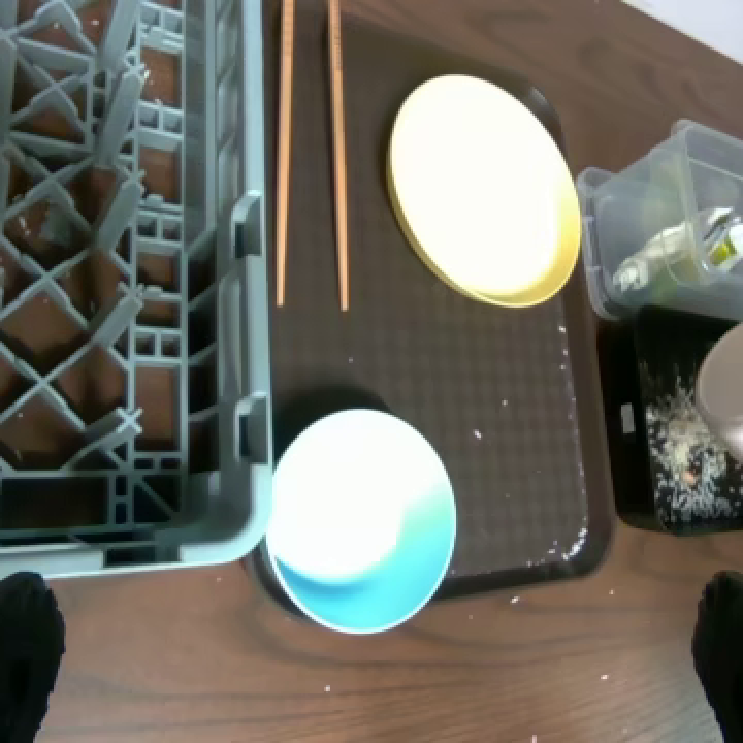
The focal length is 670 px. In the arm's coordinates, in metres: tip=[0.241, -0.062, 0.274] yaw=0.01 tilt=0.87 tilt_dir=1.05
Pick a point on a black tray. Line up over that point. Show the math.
Black tray: pixel (475, 368)
Where the gripper would land: (104, 572)
Error right in the image ≈ 0.258 m
Error up in the image ≈ 0.139 m
Image right, in the arm's axes = (cos(yaw), sin(yaw)) = (cos(0.01), sin(0.01)) = (1.000, 0.010)
Image up, in the arm's axes = (-sin(yaw), cos(yaw)) = (-0.010, 1.000)
Move = error right · image right + error up · image up = 0.258 · (1.000, 0.010) + 0.139 · (-0.010, 1.000) = (0.257, 0.142) m
New position = tip + move = (0.241, -0.062) + (0.257, 0.142) = (0.498, 0.080) m
Length of the move = √(0.257² + 0.142²) = 0.294 m
Lined up before the move (within 0.02 m)? 0.294 ≥ 0.02, so no
